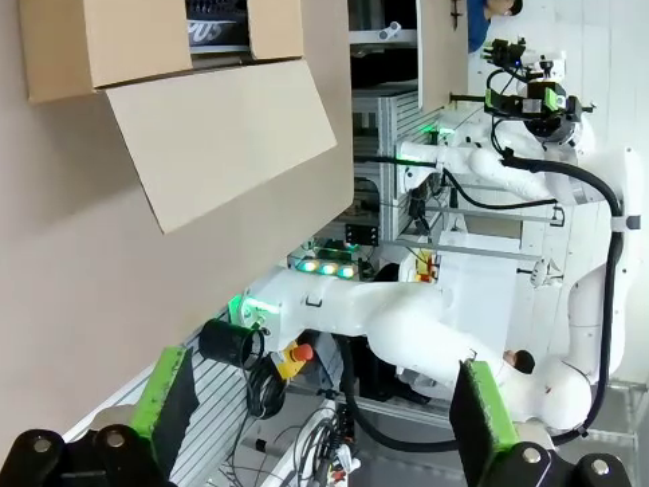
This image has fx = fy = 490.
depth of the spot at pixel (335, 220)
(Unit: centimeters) 219.0 cm.
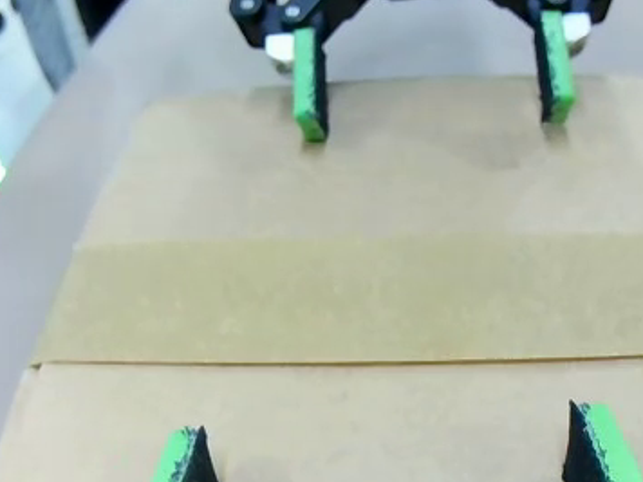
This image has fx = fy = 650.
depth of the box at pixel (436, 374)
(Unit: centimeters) 16.3 cm.
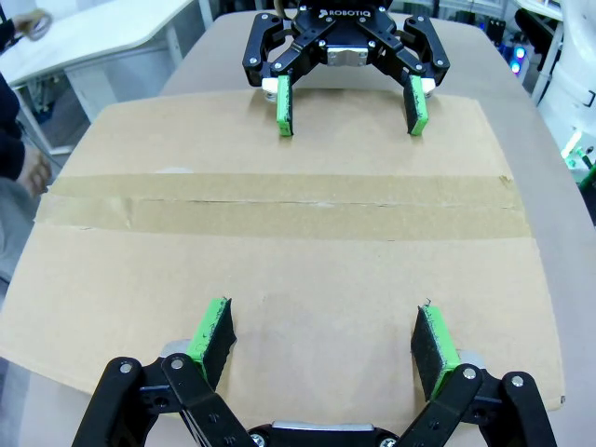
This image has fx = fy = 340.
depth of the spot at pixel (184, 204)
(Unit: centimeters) 20.7 cm.
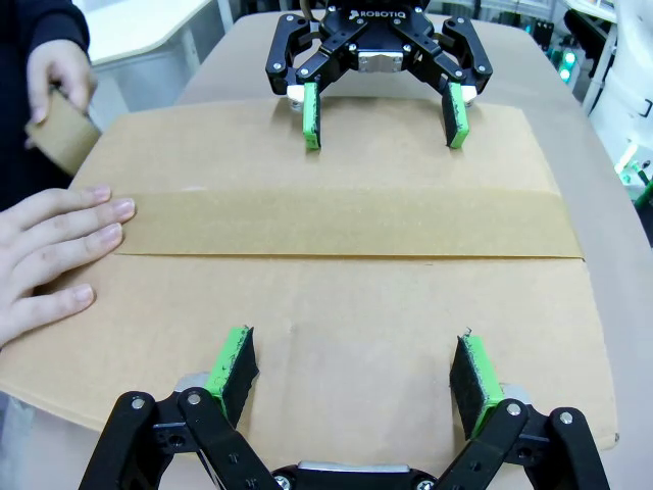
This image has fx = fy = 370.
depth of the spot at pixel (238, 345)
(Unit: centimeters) 12.6 cm.
